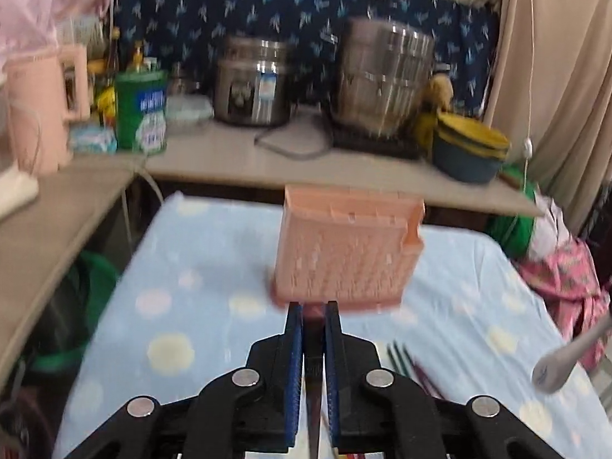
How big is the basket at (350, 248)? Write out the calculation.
True size ~ 15.3 cm
Edge pixels: (344, 309), (355, 191)
Size in the image = sqrt((355 - 344)**2 + (309 - 191)**2) = 119 px
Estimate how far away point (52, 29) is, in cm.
68.0
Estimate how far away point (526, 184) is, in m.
1.045
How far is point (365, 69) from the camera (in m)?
0.819
